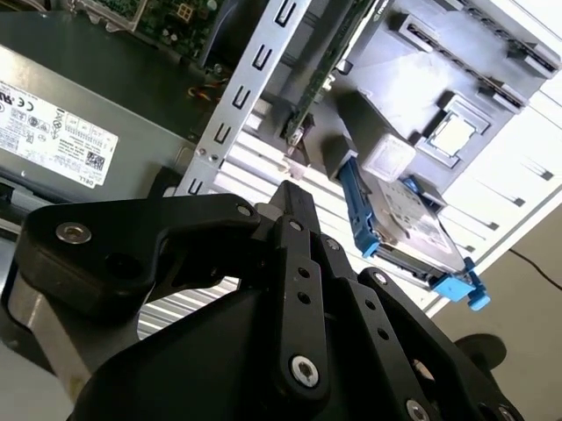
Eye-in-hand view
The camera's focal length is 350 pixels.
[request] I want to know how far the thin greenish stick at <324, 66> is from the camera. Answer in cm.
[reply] Close to 27.5 centimeters.
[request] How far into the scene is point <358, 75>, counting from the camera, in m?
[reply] It's about 0.325 meters away.
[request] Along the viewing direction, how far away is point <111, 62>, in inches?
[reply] About 9.2 inches.
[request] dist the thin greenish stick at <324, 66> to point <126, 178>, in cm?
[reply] Approximately 17.2 centimeters.
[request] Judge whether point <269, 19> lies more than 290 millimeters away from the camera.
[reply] no
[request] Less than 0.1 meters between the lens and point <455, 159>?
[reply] no
